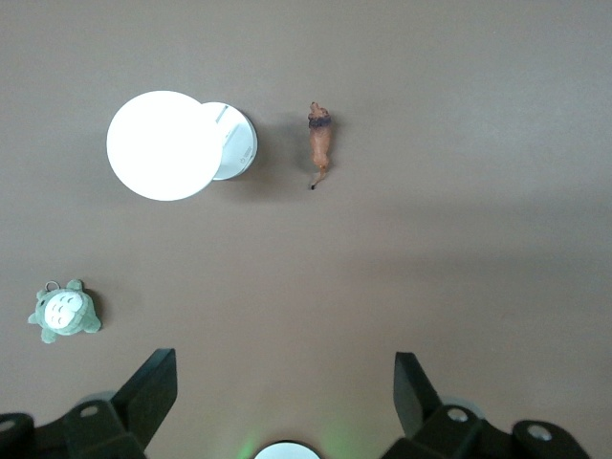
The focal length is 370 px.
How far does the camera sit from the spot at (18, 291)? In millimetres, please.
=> 661 mm
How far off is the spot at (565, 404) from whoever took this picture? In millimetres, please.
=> 669 mm
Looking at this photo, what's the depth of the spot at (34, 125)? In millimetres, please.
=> 603 mm
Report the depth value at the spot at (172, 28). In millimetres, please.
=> 569 mm
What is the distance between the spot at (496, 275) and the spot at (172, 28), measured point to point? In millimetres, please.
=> 663 mm
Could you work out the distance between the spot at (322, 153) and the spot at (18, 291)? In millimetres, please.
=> 597 mm
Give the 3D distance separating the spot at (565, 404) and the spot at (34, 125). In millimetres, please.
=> 1042 mm
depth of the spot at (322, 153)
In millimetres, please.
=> 554 mm
